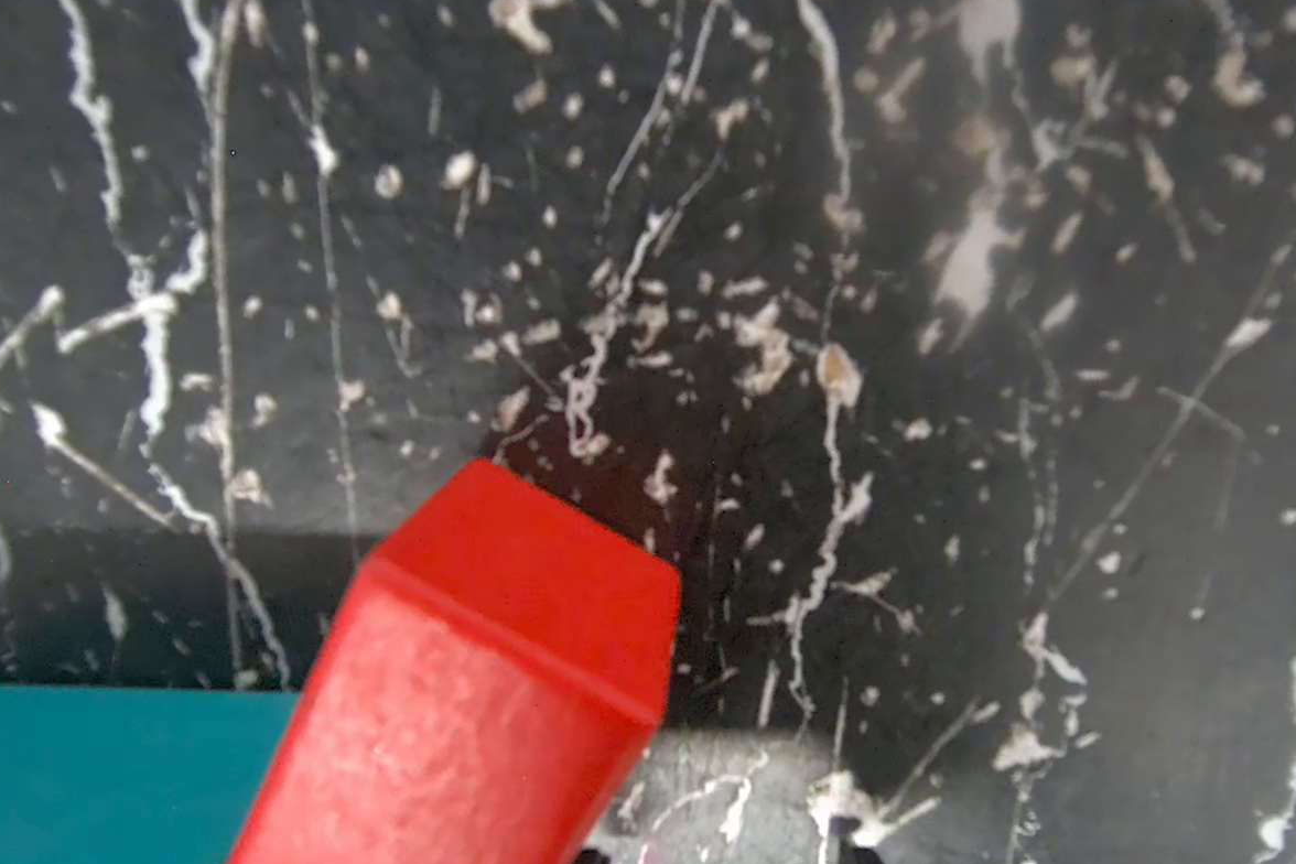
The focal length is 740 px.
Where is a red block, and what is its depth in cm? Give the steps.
Position in the image: (475, 724)
Edges: (291, 724), (576, 854)
Size in the image = sqrt((576 - 291)**2 + (854 - 724)**2) = 313 px
Real size ~ 2.7 cm
Distance from the camera = focal length * real size / size in the image = 740 * 2.7 / 313 = 6.4 cm
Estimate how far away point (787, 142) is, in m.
0.079
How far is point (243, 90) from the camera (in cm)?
7.8
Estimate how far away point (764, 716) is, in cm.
9.9
